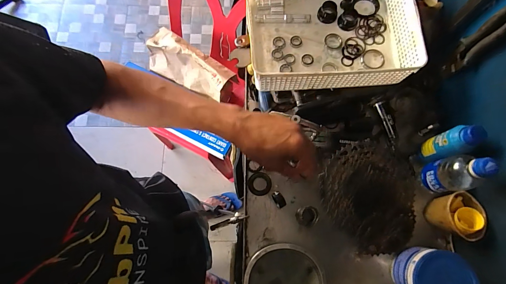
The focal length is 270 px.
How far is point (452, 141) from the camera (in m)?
0.485
